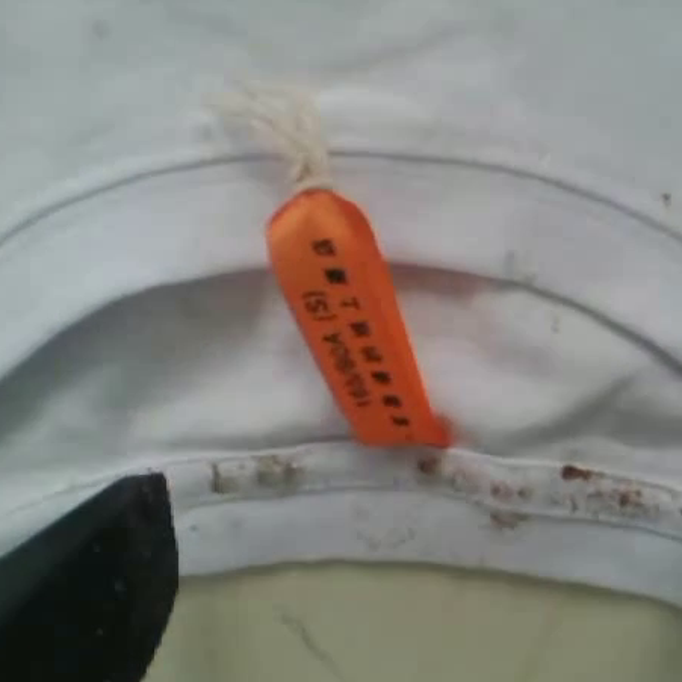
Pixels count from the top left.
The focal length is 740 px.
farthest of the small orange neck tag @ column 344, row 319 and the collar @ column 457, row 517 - the collar
